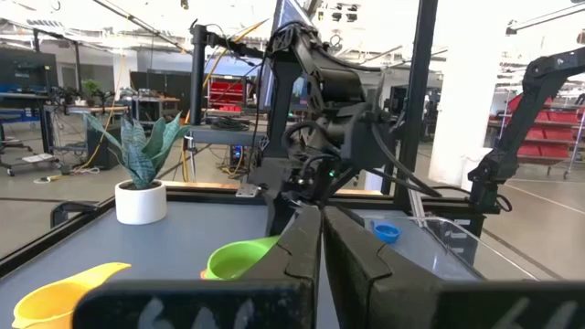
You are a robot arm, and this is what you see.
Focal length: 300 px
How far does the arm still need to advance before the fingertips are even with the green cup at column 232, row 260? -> 22.6 centimeters.
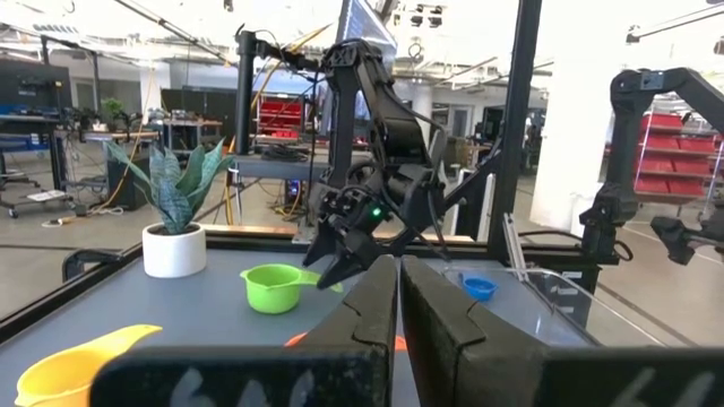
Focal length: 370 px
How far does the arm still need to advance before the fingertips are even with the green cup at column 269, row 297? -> 33.0 centimeters.
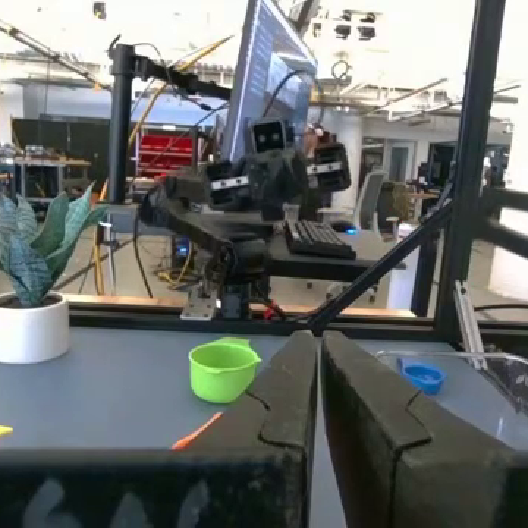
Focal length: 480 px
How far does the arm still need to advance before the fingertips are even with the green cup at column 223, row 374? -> 35.4 centimeters.
